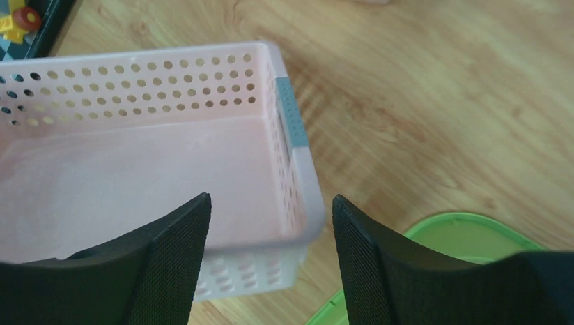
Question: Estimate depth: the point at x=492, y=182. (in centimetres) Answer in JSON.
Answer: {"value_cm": 27.0}

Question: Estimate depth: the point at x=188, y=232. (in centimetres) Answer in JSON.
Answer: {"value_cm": 11.1}

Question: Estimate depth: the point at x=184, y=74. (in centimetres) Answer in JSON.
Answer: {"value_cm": 27.0}

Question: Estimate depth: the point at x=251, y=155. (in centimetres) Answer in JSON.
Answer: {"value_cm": 29.2}

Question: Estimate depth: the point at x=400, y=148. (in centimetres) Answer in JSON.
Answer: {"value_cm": 29.2}

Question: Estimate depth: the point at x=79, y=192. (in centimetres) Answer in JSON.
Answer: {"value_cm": 26.8}

